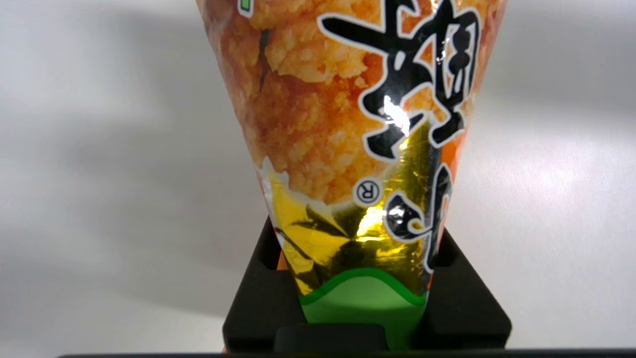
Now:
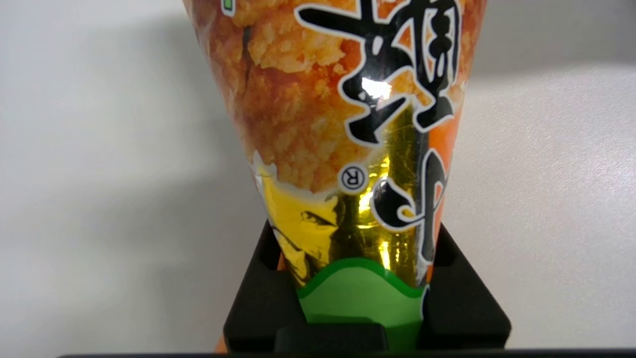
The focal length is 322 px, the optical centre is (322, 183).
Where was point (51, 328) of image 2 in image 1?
out of view
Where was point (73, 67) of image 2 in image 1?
out of view
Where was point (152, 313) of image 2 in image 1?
out of view
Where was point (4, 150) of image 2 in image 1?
out of view
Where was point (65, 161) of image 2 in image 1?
out of view
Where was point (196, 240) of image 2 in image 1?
out of view
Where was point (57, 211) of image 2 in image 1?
out of view
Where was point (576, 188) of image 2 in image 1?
out of view
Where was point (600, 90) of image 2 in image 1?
out of view
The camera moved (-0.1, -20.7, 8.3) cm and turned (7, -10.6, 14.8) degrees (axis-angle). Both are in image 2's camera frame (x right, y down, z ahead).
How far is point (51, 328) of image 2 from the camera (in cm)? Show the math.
Match in image 1: out of view, so can't triangulate
Depth ~ 16.4 cm
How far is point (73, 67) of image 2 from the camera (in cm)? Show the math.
Match in image 1: out of view, so can't triangulate
Depth ~ 16.5 cm
